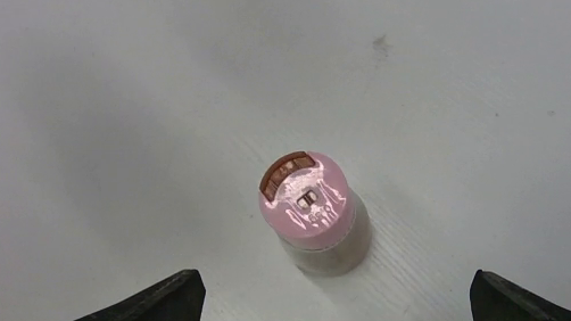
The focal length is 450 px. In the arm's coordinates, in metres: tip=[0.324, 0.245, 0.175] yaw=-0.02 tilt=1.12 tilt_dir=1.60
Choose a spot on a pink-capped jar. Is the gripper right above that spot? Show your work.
Pink-capped jar: at (319, 219)
Going straight down, the gripper lands at: (362, 310)
Offset right in the image ≈ -0.016 m
Offset up in the image ≈ 0.039 m
Image right, in the arm's axes = (cos(yaw), sin(yaw)) = (cos(-0.02), sin(-0.02)) = (1.000, -0.020)
Image up, in the arm's axes = (-sin(yaw), cos(yaw)) = (0.020, 1.000)
Move = offset right × image right + offset up × image up = -0.016 × (1.000, -0.020) + 0.039 × (0.020, 1.000) = (-0.015, 0.039) m
Goal = tip + move = (0.324, 0.245) + (-0.015, 0.039) = (0.309, 0.284) m
Length of the move = √((-0.015)² + 0.039²) = 0.042 m
Lined up (within 0.02 m)? 0.042 ≥ 0.02, so no
